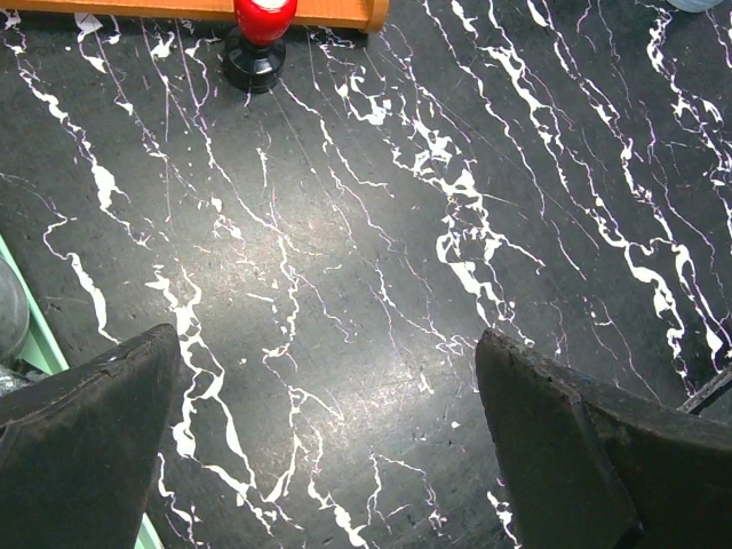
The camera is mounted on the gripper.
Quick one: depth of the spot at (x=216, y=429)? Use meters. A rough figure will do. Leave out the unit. 0.29
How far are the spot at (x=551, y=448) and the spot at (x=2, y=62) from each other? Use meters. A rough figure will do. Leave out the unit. 0.36
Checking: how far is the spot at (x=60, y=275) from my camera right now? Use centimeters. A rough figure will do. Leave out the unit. 28
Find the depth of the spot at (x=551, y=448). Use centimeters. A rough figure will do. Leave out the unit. 10
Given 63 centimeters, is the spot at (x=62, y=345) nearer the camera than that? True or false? true
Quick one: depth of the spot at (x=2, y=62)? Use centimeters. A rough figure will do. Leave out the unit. 28
